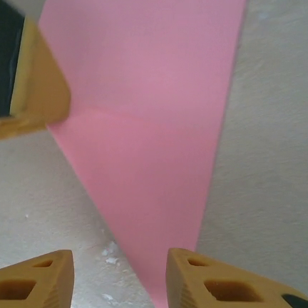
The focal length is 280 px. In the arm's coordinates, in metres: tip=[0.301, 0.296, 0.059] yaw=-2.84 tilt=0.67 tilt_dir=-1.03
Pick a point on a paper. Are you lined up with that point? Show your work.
Paper: pixel (156, 120)
Spot straight below the gripper: (139, 245)
Offset right in the picture ~ 0.009 m
Offset up in the picture ~ 0.064 m
Picture right, in the arm's axes = (cos(yaw), sin(yaw)) = (cos(-2.84), sin(-2.84)) = (-0.955, -0.297)
Picture up, in the arm's axes = (-sin(yaw), cos(yaw)) = (0.297, -0.955)
Move = offset right * picture right + offset up * picture up = 0.009 * (-0.955, -0.297) + 0.064 * (0.297, -0.955) = (0.010, -0.064) m
Target = tip + move = (0.301, 0.296) + (0.010, -0.064) = (0.311, 0.232) m
Distance to move = sqrt(0.010**2 + (-0.064)**2) = 0.065 m
Lined up (within 0.02 m)? 0.065 >= 0.02, so no
